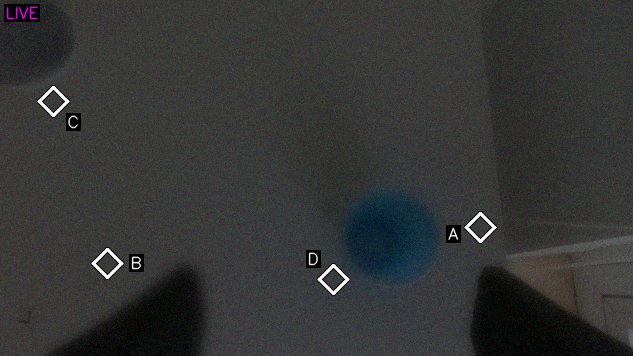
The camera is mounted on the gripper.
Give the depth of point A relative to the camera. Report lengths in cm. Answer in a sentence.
The distance between the lens and point A is 39.3 centimetres.
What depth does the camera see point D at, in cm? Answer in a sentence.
From the lens, point D is about 37.5 centimetres away.
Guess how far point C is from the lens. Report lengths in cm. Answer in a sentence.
The photo places point C at a depth of 39.8 centimetres.
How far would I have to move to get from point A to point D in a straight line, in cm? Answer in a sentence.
The direct distance between point A and point D works out to 13.9 centimetres.
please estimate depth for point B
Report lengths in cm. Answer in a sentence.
From where the picture was taken, point B is about 36.8 centimetres away.
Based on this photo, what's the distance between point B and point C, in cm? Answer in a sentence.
The distance separating point B and point C is roughly 15.5 centimetres.
